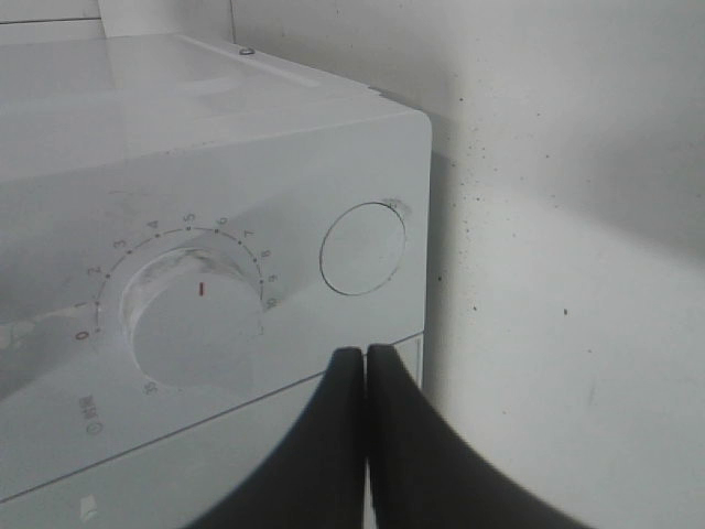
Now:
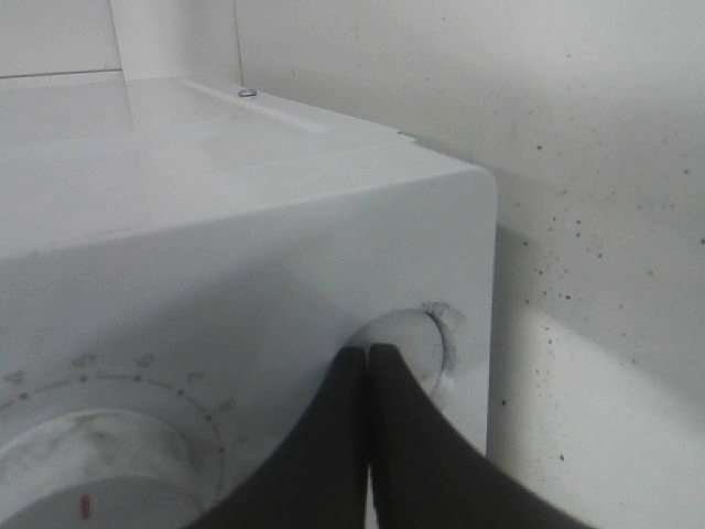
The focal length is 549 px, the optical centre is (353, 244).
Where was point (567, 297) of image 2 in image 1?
[478, 199]
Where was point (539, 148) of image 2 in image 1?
[461, 99]
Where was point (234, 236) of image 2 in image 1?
[271, 148]
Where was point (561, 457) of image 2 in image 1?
[474, 308]
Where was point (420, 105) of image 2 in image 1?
[384, 67]
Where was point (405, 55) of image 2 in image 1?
[373, 29]
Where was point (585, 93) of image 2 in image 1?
[488, 63]
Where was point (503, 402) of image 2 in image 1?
[439, 278]
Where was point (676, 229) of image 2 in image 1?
[535, 149]
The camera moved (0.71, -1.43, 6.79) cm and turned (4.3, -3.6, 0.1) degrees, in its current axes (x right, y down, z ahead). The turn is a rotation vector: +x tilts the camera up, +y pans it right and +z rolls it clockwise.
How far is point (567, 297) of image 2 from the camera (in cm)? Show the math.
Same point in image 1: (478, 199)
Lens distortion: small
With the camera's turn undone = (478, 199) rotated by (-4.3, 3.6, -0.1) degrees = (514, 240)
Parallax in y = 240 − 297 = -57 px
Pixels from centre = 240 − 244 = -4 px
Depth = (focal length × move down − pixels from centre × move ahead) ÷ parallax = (549 × (-1.43) − (-4) × 6.79) ÷ (-57) = (-785.07 − (-27.16)) ÷ (-57) = -757.91 ÷ (-57) = 13.3 cm
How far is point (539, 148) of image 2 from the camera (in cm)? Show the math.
Same point in image 1: (461, 99)
Lens distortion: small
With the camera's turn undone = (461, 99) rotated by (-4.3, 3.6, -0.1) degrees = (495, 140)
Parallax in x = 495 − 539 = -44 px
Pixels from centre = 495 − 353 = 142 px
Depth = (focal length × move right − pixels from centre × move ahead) ÷ parallax = (549 × 0.71 − 142 × 6.79) ÷ (-44) = (389.79 − 964.18) ÷ (-44) = -574.39 ÷ (-44) = 13.1 cm
